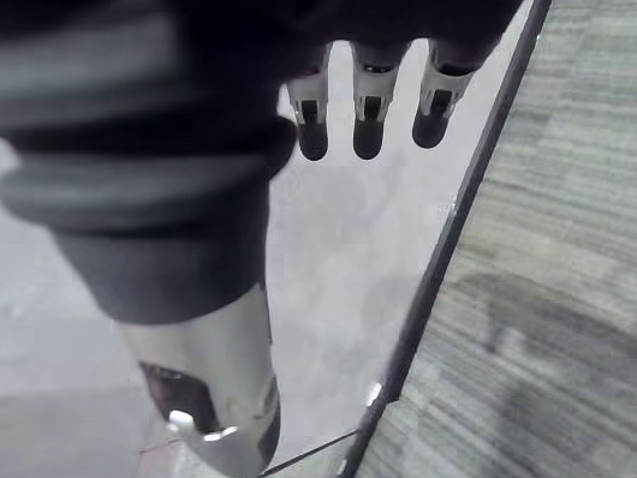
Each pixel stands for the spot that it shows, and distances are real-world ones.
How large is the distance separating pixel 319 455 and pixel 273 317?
12.92 inches

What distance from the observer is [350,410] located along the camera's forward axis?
58.7cm

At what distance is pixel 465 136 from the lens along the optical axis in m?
0.52

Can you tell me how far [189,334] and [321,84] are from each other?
3.88 inches

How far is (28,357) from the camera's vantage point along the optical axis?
241mm

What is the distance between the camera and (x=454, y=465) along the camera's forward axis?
1.841ft

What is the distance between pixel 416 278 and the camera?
0.57 m

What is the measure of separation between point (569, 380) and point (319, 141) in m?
0.53

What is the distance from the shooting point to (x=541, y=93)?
55.2 cm

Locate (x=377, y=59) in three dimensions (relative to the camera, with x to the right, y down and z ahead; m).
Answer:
(0.018, -0.055, 0.110)

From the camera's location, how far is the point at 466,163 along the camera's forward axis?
548mm

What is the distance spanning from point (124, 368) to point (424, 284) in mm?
453

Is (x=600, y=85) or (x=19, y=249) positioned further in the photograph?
(x=600, y=85)

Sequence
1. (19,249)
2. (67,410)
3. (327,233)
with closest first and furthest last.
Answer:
(19,249), (67,410), (327,233)

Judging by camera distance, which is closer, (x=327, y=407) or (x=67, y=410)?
(x=67, y=410)

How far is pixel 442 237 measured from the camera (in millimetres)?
581

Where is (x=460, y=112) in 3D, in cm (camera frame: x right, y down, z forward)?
(19.4, -17.3, 48.3)

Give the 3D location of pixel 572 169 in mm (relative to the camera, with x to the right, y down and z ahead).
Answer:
(371, -101, 513)

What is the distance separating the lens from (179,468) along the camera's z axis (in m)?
0.37

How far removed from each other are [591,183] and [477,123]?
18.0cm

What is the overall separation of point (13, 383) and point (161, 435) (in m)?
0.14

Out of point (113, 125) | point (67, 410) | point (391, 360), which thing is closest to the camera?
point (113, 125)

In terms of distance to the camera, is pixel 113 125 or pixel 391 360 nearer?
pixel 113 125
